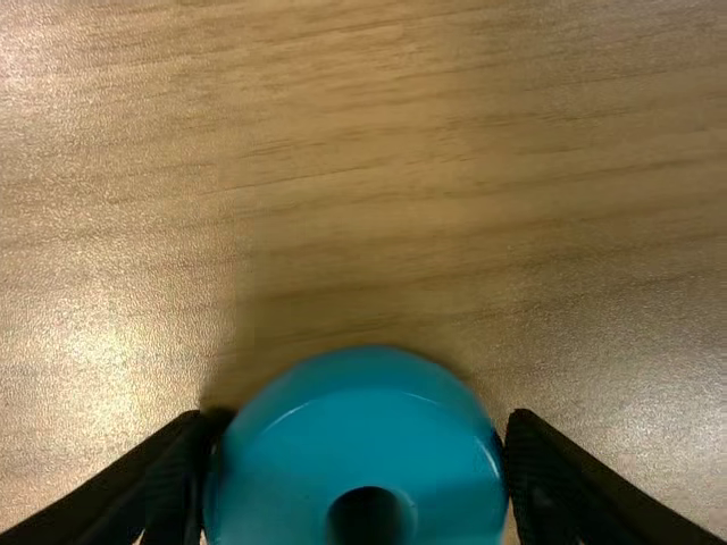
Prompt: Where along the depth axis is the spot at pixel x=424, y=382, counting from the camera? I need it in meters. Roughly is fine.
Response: 0.08 m

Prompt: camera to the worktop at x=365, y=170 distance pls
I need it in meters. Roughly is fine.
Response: 0.09 m

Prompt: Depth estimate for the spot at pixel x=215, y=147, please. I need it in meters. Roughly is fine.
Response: 0.09 m

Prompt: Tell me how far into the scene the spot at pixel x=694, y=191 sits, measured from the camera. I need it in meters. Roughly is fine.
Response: 0.10 m

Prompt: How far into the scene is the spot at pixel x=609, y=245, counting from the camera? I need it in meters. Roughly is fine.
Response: 0.10 m

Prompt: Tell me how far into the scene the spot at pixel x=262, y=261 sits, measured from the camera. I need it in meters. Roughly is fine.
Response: 0.09 m

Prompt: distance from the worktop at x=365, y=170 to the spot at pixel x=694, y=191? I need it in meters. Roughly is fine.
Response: 0.08 m

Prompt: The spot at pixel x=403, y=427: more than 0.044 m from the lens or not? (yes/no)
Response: yes

